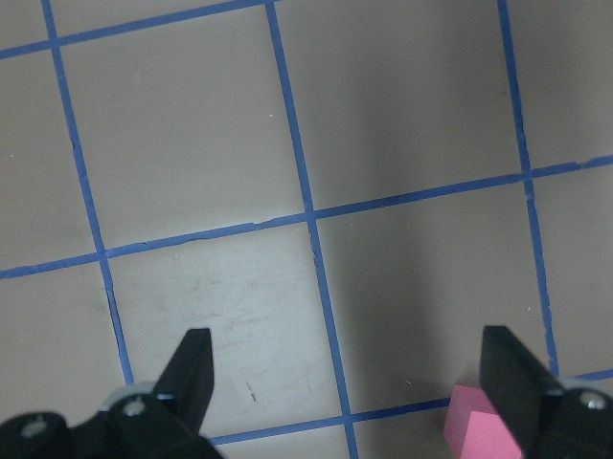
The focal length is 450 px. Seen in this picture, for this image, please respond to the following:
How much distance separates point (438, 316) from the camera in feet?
1.64

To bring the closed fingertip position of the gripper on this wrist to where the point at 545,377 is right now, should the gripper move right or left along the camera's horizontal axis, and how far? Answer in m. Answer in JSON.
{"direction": "right", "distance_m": 0.046}

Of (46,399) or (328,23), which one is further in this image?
(46,399)

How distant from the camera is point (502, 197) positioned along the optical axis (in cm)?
48.8

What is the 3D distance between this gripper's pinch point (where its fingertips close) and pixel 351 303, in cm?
34.7

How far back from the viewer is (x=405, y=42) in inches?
18.75

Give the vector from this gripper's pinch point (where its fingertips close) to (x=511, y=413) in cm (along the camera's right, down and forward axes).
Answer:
(4.2, 1.2, -3.8)

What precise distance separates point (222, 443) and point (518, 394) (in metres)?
0.48

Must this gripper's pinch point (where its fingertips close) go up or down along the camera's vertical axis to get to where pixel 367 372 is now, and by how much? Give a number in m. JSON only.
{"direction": "down", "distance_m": 0.126}

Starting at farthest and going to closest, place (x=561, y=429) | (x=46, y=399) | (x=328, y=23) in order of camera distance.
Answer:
(x=46, y=399) > (x=328, y=23) > (x=561, y=429)

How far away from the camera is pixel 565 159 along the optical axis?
1.584ft

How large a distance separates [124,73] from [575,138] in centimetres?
49.1

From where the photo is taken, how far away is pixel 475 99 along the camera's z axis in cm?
48.0

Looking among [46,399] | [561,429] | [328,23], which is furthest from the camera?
[46,399]

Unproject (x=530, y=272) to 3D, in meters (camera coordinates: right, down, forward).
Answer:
(0.238, 0.049, 0.494)

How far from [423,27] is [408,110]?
0.09m

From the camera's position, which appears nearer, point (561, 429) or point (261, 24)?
point (561, 429)

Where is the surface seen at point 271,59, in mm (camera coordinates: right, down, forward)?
(-46, -181, 481)

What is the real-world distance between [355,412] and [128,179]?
367 millimetres

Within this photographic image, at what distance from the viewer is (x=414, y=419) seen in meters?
0.51

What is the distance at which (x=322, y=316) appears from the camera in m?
0.50

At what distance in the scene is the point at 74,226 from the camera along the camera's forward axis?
500 millimetres

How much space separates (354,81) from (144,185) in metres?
0.26

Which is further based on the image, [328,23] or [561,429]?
[328,23]

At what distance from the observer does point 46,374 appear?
516 millimetres

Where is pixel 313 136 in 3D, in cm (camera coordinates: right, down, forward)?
(-0.1, -10.0, 48.7)

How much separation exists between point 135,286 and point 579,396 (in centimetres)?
48.2
